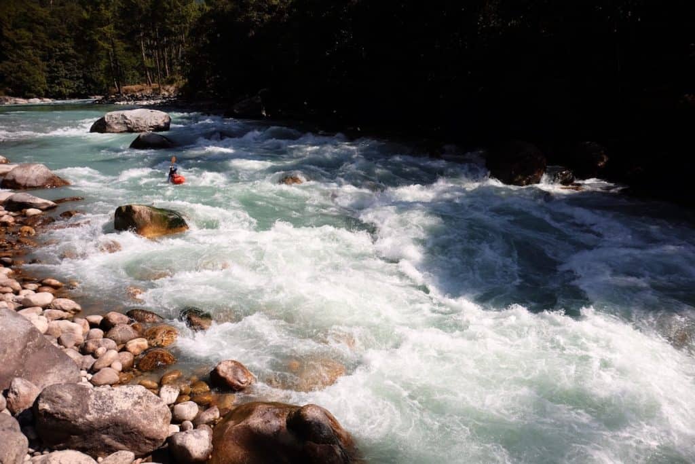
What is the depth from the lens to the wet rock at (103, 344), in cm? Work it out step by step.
Opposite edges: (81, 349), (116, 344)
True span across the view: about 37.7 cm
Span in pixels = sqrt((116 - 81)^2 + (349 - 344)^2) = 35 px
Focal length: about 430 px
Distance = focal length * true span / span in pixels = 430 * 37.7 / 35 = 463.2 cm
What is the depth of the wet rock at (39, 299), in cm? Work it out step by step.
Opposite edges: (21, 299), (53, 299)
True span across the view: about 39.6 cm
Span in pixels = 53 - 21 = 32 px
Distance = focal length * true span / span in pixels = 430 * 39.6 / 32 = 532.1 cm
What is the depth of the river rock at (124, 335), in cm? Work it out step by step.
Opposite edges: (108, 338), (132, 326)
True span across the view: about 30.1 cm
Span in pixels = sqrt((132 - 108)^2 + (338 - 326)^2) = 27 px
Distance = focal length * true span / span in pixels = 430 * 30.1 / 27 = 479.4 cm
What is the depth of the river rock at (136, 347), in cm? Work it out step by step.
Opposite edges: (124, 347), (149, 347)
True span across the view: about 26.4 cm
Span in pixels = 149 - 124 = 25 px
Distance = focal length * true span / span in pixels = 430 * 26.4 / 25 = 454.1 cm
